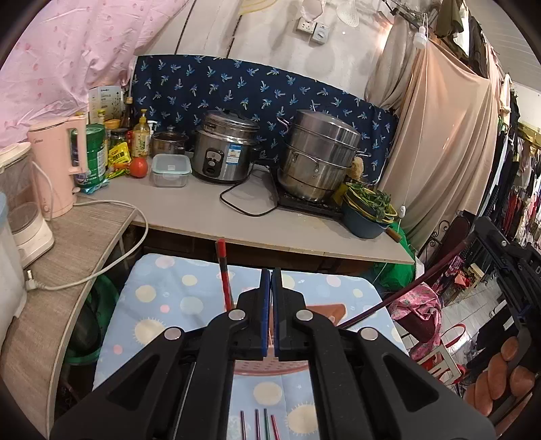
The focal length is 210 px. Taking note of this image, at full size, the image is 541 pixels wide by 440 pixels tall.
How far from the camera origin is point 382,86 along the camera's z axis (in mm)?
880

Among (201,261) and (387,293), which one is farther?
(387,293)

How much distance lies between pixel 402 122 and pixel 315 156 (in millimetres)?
668

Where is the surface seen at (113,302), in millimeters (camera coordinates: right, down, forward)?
(-483, 254, 464)

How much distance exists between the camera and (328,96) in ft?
2.893

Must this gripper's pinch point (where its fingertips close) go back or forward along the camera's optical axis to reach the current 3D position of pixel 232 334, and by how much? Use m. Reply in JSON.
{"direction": "back", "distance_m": 0.062}

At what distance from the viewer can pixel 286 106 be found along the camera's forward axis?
895 millimetres

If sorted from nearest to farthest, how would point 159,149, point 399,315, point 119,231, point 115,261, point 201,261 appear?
point 115,261 < point 119,231 < point 201,261 < point 159,149 < point 399,315

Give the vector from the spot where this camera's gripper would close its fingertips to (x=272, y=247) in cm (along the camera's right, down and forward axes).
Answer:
(0.2, 4.3, 44.7)

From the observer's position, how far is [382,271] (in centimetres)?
92.2

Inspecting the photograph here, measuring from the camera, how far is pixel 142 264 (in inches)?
16.57

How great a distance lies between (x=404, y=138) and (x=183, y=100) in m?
1.160

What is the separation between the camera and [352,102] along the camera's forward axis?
0.905 meters

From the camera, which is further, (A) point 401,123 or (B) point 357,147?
(A) point 401,123

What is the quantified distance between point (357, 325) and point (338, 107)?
3.196 ft

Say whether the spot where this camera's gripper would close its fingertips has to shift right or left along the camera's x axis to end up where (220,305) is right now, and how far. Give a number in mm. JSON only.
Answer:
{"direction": "left", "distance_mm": 106}

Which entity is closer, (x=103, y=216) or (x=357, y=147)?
(x=103, y=216)

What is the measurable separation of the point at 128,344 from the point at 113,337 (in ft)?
0.114

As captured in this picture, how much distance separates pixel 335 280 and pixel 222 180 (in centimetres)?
53.5

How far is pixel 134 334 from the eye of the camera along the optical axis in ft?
0.906

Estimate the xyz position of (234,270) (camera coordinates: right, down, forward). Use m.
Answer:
(-0.092, 0.127, 0.496)

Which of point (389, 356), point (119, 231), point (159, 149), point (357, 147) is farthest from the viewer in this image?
point (159, 149)

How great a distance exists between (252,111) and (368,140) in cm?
62.4

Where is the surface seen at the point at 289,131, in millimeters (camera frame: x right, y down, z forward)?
(68, -324, 716)

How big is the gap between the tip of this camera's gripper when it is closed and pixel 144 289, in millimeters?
377

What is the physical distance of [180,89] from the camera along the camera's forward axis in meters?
0.789

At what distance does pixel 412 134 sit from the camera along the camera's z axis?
0.861 m
